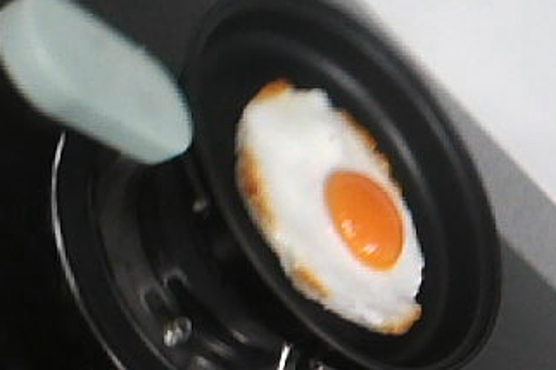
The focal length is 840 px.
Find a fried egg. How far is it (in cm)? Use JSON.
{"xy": [318, 187], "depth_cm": 31.5}
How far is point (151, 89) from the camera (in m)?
0.228
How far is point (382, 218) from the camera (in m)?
0.333
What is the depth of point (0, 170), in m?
0.305
